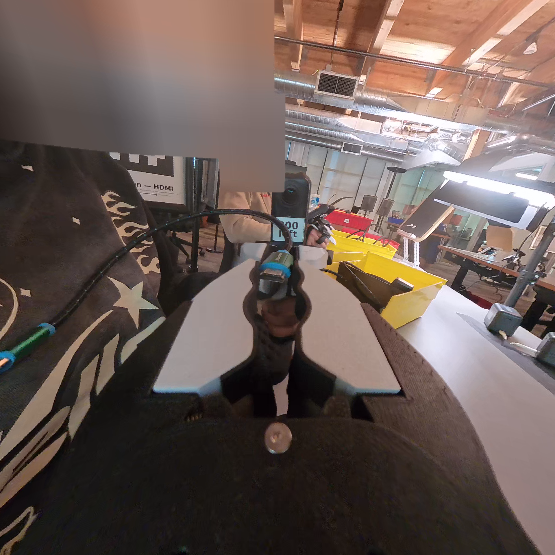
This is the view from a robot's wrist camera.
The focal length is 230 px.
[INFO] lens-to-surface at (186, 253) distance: 271cm.
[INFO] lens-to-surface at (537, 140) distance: 370cm.
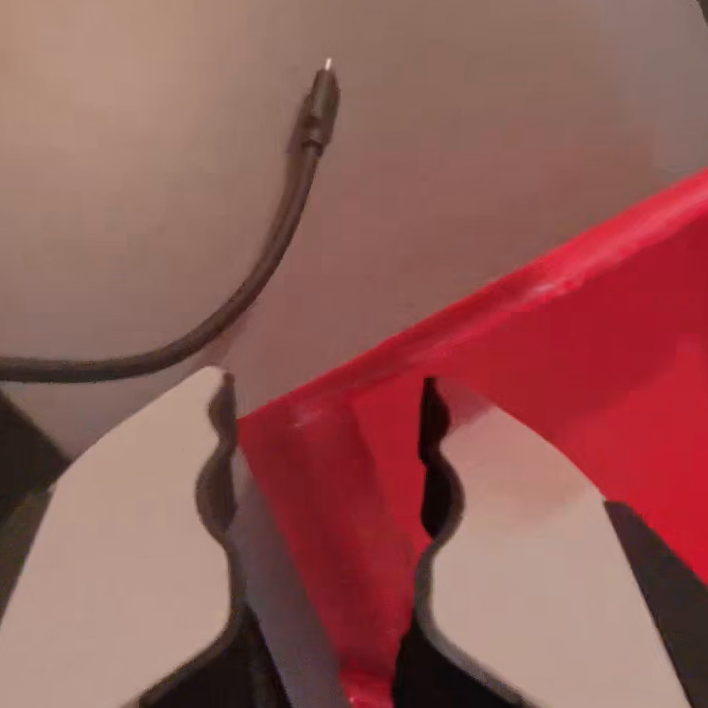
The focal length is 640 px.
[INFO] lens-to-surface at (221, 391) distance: 12cm.
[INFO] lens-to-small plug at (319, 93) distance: 20cm.
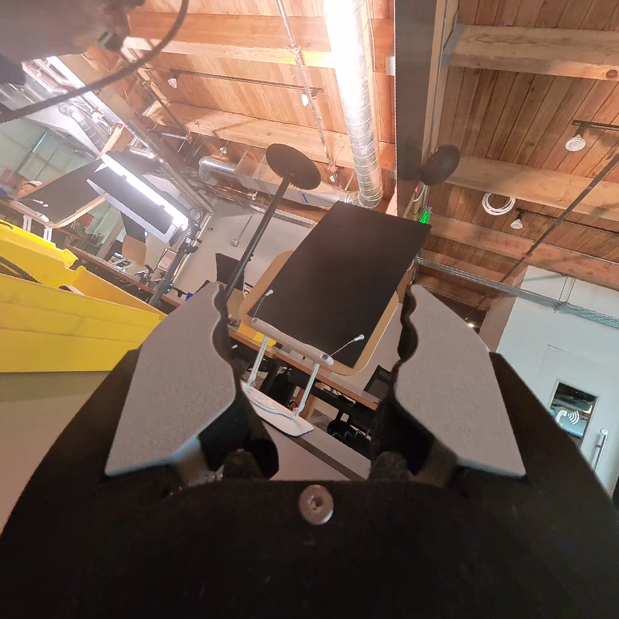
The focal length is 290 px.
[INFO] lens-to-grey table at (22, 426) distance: 25cm.
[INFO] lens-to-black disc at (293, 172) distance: 197cm.
